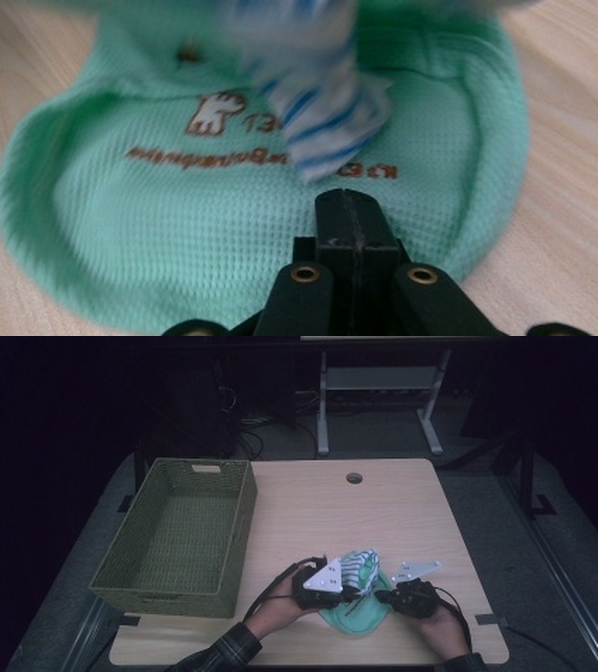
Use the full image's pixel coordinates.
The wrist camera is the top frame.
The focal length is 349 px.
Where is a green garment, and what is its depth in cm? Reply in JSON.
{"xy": [130, 232], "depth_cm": 9.5}
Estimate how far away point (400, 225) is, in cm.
9.2
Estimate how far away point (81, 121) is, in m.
0.122
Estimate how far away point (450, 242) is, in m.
0.090
